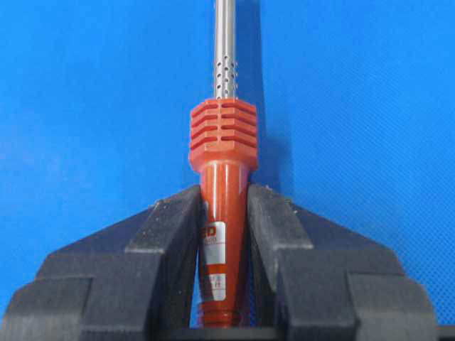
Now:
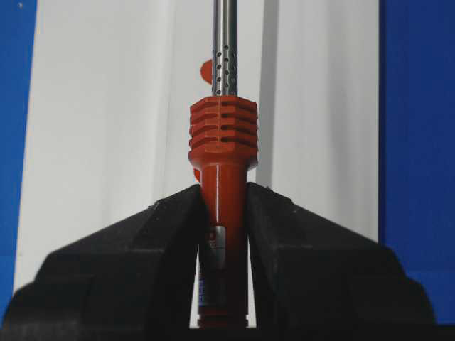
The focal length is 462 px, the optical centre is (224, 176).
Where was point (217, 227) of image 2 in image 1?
moved
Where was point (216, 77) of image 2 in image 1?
moved
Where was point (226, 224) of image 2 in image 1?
moved
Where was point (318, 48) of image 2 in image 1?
out of view
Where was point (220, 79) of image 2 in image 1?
moved
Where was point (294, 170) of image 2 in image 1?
out of view
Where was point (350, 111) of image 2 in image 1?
out of view
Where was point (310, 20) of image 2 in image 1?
out of view
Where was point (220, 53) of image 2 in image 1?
moved
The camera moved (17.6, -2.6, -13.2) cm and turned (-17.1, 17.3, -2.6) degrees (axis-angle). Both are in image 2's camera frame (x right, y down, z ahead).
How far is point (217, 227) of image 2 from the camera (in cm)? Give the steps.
Match in image 1: it moved, so can't triangulate
Estimated depth ≈ 14.3 cm
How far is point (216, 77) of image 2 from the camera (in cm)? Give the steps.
Match in image 1: it moved, so can't triangulate
Estimated depth ≈ 15.8 cm
